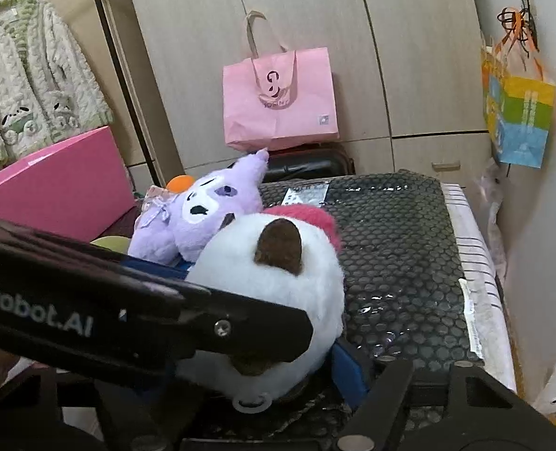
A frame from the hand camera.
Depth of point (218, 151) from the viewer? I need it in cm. 114.9 centimetres
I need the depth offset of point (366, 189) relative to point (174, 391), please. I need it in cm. 18.7 centimetres
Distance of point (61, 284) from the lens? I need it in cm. 6.3 centimetres
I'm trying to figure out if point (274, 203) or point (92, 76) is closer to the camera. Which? point (274, 203)
